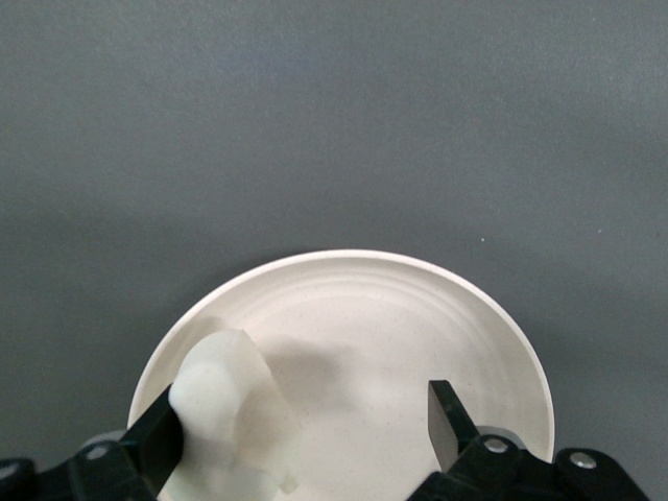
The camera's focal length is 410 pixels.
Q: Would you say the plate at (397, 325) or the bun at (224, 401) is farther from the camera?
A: The plate is deeper.
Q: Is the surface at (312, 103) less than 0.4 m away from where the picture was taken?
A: Yep
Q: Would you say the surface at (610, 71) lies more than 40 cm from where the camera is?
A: Nope
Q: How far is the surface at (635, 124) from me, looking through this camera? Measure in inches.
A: Estimated at 7.4 in.
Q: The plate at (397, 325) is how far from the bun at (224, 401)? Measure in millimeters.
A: Roughly 92 mm.
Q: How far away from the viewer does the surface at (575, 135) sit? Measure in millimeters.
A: Around 188 mm.
